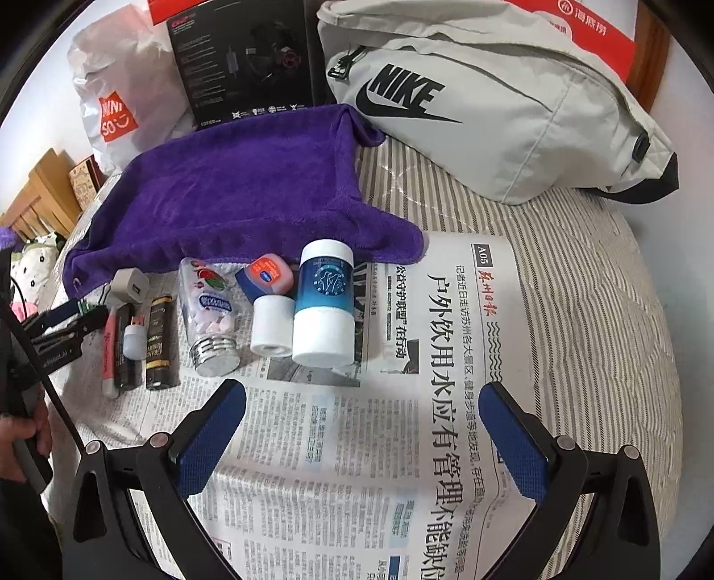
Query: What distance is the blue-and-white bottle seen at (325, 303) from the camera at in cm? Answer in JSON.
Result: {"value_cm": 15.2}
